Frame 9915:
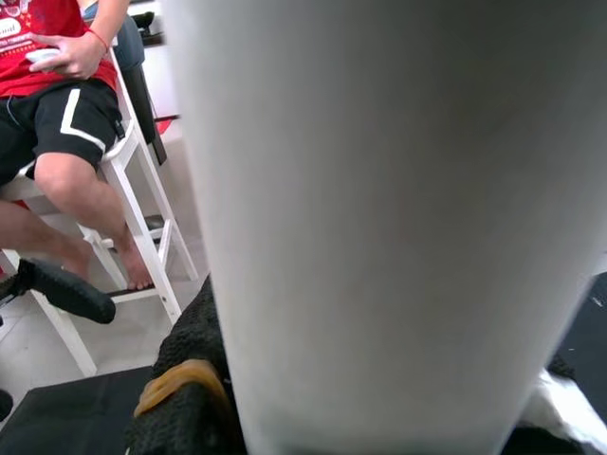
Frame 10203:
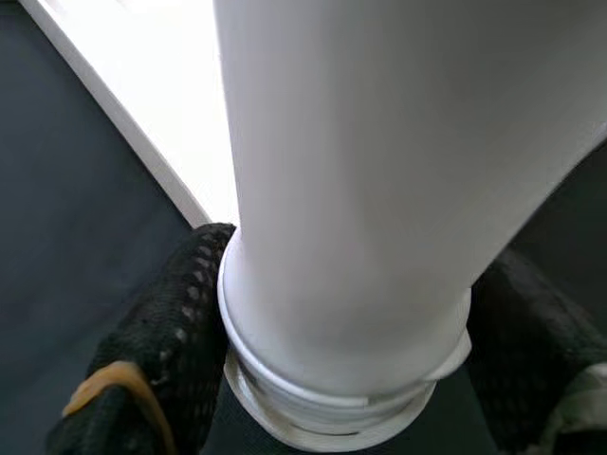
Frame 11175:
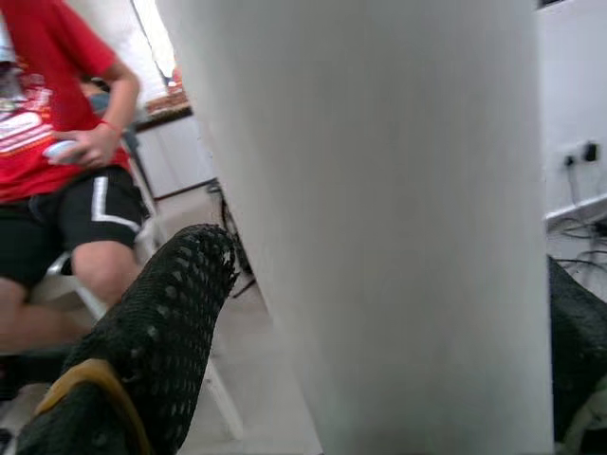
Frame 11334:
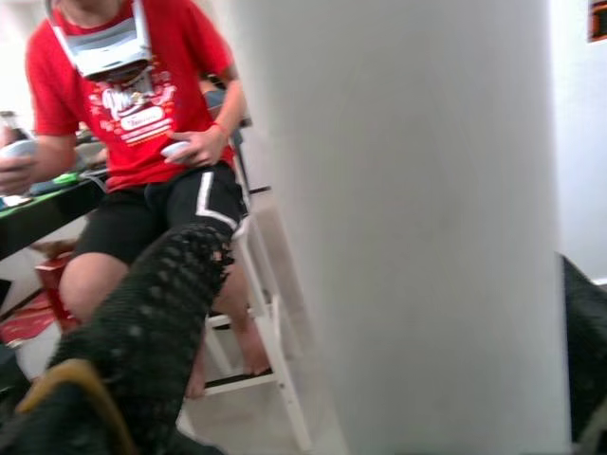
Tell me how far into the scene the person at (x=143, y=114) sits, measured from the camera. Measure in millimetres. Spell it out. nine hundred sixty-nine millimetres
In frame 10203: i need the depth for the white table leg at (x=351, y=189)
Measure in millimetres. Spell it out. forty-eight millimetres
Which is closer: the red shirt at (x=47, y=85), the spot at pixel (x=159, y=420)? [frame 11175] the spot at pixel (x=159, y=420)
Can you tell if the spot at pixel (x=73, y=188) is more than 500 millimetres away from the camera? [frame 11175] yes
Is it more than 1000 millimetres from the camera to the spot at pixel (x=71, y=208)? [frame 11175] no
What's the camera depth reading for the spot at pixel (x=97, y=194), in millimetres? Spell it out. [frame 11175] eight hundred fifty-three millimetres
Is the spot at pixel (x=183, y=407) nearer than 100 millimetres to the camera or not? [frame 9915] yes
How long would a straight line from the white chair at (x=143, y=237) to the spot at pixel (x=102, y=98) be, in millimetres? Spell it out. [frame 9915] three hundred fifty-seven millimetres
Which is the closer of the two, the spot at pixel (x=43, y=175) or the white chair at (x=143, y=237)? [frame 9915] the spot at pixel (x=43, y=175)
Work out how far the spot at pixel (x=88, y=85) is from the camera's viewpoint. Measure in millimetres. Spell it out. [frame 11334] nine hundred fifty-six millimetres
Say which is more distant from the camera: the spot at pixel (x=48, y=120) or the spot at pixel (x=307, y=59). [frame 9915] the spot at pixel (x=48, y=120)
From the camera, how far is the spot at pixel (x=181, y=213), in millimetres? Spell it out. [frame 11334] eight hundred eighty-nine millimetres
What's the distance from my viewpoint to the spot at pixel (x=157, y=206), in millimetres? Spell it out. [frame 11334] nine hundred seventy-one millimetres
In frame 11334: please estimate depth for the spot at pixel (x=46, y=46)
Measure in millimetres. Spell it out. nine hundred twenty-four millimetres
